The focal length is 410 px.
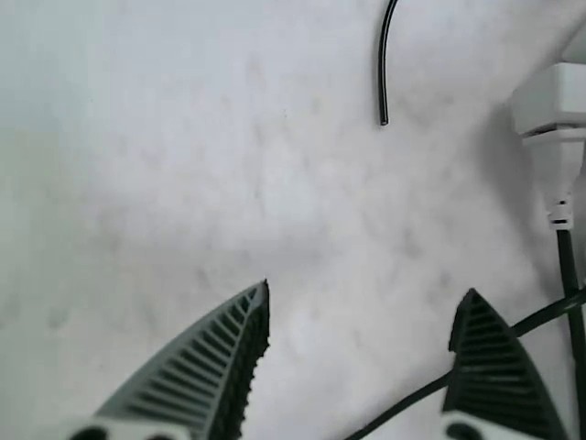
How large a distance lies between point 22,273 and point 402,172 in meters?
0.176

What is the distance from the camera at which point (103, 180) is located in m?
0.189

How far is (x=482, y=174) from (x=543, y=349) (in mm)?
76

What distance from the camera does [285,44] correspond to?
19.0 centimetres

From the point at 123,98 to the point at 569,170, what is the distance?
0.626 ft

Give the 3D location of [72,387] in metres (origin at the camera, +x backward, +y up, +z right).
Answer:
(-0.180, -0.072, -0.096)

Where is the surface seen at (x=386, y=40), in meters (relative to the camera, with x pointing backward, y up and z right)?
(-0.185, 0.080, 0.041)

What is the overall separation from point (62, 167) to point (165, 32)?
0.258ft

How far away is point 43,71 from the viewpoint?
0.197 m

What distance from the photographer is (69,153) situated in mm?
192

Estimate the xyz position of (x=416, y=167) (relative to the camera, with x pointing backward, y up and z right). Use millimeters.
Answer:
(-181, 23, 53)

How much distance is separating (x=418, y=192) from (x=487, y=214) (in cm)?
3.0

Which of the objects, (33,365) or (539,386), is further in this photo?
(33,365)

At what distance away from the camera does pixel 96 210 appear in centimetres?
18.8

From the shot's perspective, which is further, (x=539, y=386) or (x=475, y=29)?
(x=475, y=29)

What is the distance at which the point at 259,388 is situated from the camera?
0.573 feet

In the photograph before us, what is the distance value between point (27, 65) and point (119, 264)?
10.7 cm

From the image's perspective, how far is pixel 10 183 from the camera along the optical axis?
0.630 ft

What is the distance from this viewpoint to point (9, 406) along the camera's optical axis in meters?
0.181

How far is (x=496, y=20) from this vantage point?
0.185 metres
